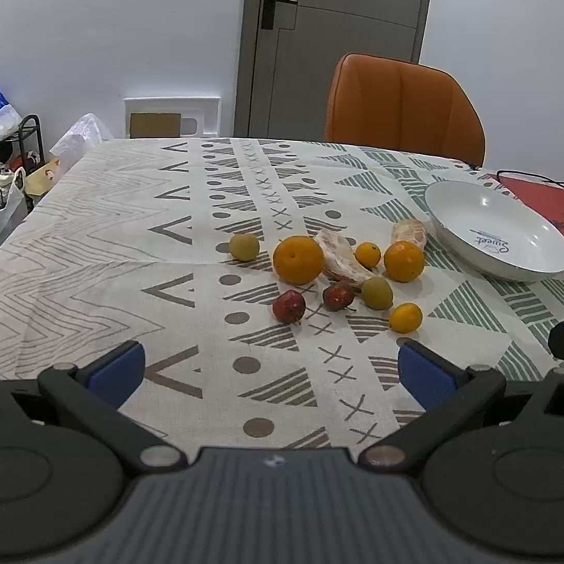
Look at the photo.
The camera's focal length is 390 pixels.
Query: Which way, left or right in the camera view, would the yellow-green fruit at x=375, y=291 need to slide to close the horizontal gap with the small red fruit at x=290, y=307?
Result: Left
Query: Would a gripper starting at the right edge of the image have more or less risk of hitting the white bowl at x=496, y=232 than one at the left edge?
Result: More
